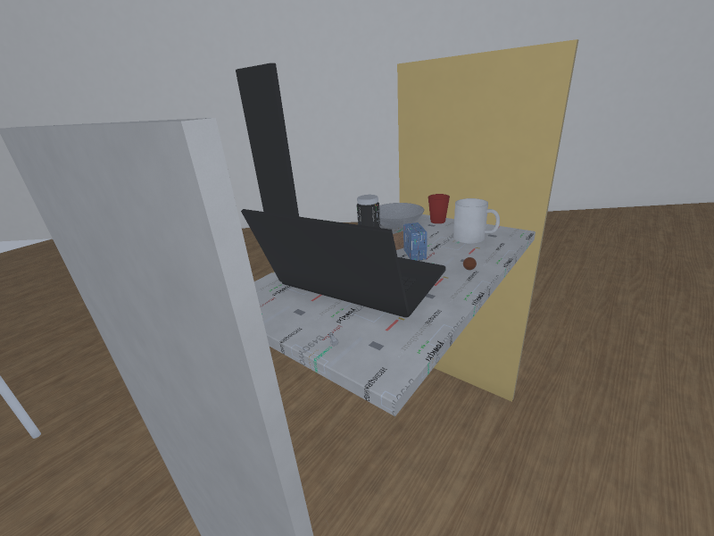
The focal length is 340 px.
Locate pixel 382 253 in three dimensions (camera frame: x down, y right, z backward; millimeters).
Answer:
(-25, 43, -583)

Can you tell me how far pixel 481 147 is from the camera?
108.9cm

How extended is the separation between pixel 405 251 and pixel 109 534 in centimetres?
125.9

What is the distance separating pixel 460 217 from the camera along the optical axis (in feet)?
3.198

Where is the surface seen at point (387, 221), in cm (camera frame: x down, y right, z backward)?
(-14.8, 9.7, -108.9)

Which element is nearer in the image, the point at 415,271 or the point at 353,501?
the point at 415,271

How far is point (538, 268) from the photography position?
2.385 metres

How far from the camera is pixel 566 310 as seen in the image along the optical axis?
193.1cm

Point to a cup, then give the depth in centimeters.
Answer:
(438, 207), 111.9 centimeters

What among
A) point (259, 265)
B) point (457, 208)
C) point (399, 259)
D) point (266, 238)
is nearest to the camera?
point (266, 238)

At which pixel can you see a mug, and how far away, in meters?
(472, 220), 0.958 meters

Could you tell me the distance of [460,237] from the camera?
0.995m

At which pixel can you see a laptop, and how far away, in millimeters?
[343, 261], 656 millimeters

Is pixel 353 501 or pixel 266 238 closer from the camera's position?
pixel 266 238

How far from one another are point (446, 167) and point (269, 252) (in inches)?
28.44

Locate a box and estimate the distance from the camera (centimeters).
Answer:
(415,241), 88.9 centimeters

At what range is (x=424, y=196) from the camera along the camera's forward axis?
4.206 feet

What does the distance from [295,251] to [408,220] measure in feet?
1.586

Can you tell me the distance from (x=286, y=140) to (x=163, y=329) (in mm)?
2197

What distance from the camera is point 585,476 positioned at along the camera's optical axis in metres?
1.120

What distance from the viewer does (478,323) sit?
1355mm
